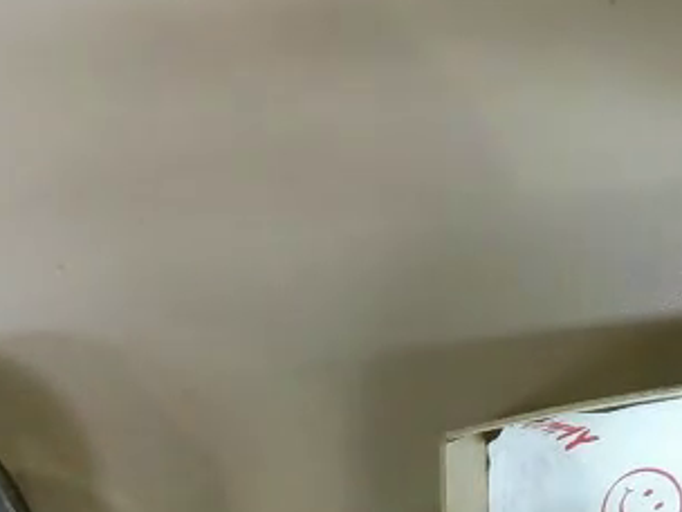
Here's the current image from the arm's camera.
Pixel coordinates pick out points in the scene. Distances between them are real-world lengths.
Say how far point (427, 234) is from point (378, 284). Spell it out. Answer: Fourteen millimetres.
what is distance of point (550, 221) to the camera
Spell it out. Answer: One hundred fifty-six millimetres.
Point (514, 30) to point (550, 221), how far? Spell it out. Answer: Thirty-nine millimetres.
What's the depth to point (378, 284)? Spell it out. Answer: One hundred sixty millimetres.
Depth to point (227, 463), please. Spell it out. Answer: One hundred sixty-six millimetres.
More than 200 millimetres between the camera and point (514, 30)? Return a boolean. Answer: False
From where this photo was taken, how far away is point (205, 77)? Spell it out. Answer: One hundred sixty millimetres.
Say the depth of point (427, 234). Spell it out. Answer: One hundred fifty-eight millimetres.
